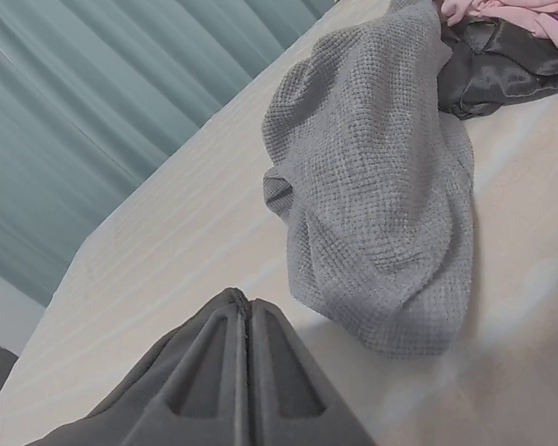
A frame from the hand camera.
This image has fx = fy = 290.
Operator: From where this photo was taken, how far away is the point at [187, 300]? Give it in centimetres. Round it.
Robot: 34 cm.
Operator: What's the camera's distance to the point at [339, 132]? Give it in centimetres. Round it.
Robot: 15 cm.
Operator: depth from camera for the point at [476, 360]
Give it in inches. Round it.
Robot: 5 in.
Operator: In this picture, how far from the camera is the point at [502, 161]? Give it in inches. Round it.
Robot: 7 in.
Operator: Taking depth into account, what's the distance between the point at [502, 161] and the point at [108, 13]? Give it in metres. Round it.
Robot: 1.53 m.
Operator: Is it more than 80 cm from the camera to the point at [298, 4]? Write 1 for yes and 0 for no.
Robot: 1
